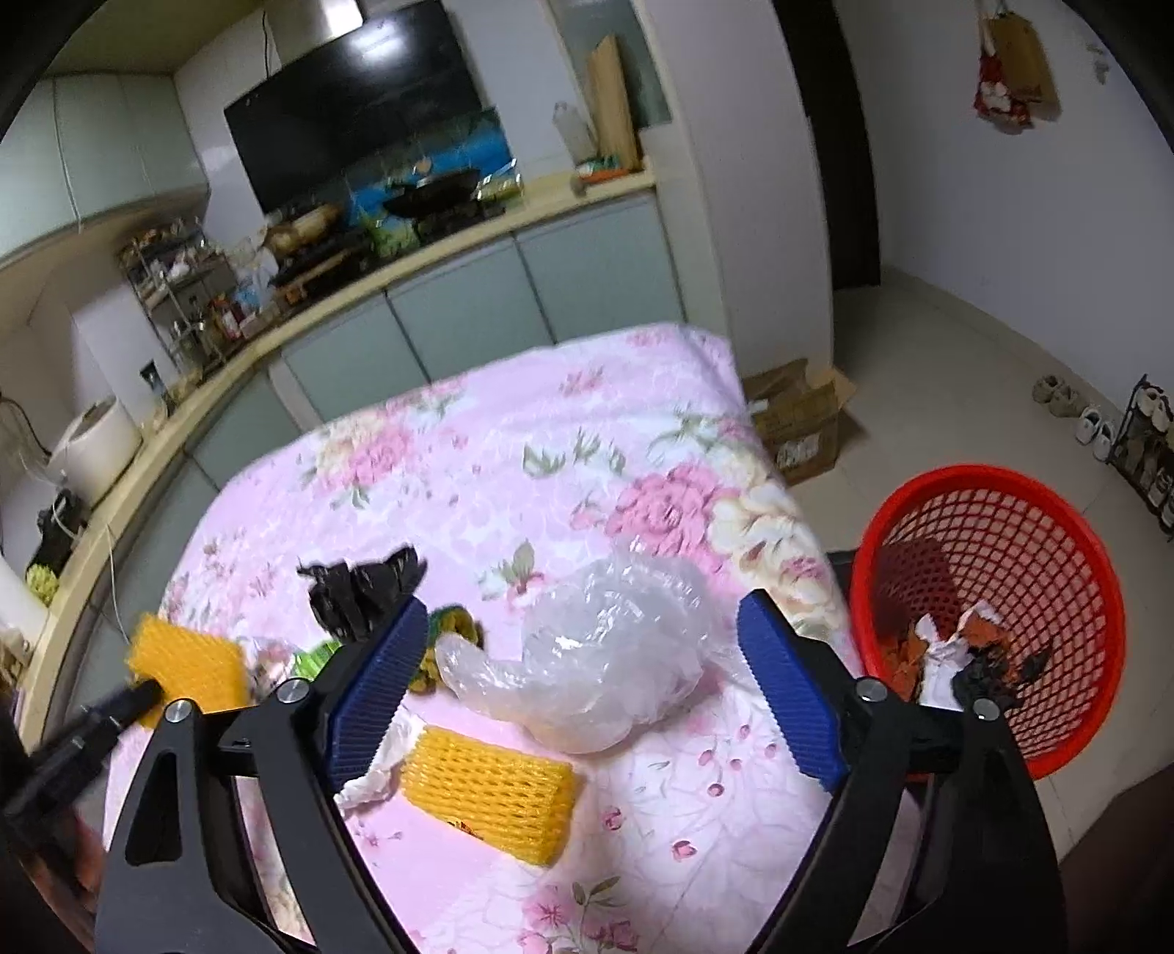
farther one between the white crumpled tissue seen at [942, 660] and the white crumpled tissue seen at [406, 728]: white crumpled tissue seen at [942, 660]
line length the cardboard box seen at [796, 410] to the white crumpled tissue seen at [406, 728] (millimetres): 1025
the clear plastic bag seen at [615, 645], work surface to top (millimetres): 71
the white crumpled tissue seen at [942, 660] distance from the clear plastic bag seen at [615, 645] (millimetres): 324
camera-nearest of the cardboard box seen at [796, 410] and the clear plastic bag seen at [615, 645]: clear plastic bag
